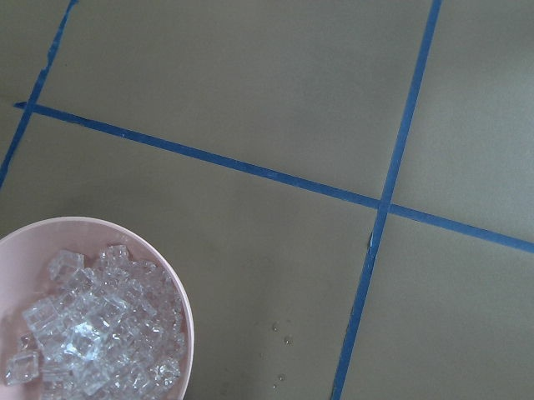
The photo places the ice at x=22, y=366 at a depth of 344 millimetres.
The width of the ice at x=22, y=366 is 27 millimetres.
